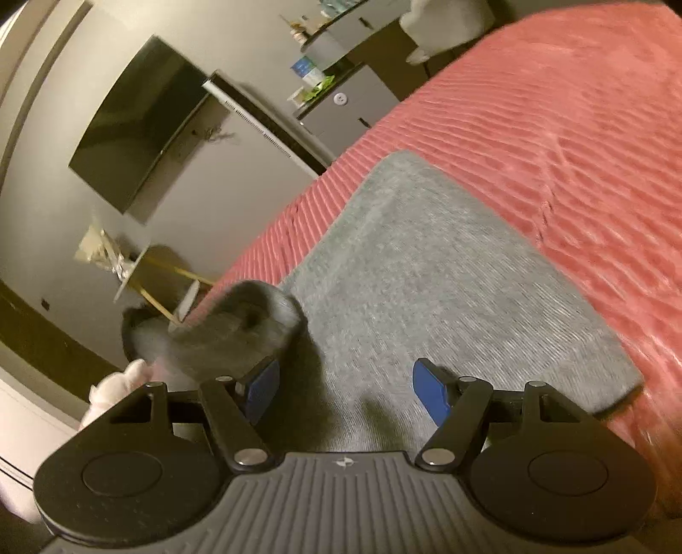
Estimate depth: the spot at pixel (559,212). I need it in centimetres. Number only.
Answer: 19.0
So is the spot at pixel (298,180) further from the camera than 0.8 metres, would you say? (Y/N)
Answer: Y
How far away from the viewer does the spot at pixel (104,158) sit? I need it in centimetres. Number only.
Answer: 142.7
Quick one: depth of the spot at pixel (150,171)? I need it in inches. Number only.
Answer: 62.1
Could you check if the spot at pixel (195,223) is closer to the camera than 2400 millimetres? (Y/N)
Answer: Y
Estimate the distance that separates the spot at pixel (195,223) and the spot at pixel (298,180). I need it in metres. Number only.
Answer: 0.727
